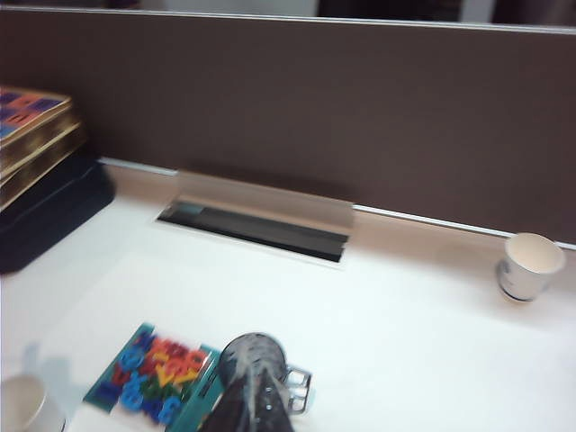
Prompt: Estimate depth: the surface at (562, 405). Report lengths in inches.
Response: 19.6 inches, roughly.

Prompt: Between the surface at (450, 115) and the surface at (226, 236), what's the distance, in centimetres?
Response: 42.8 centimetres or so.

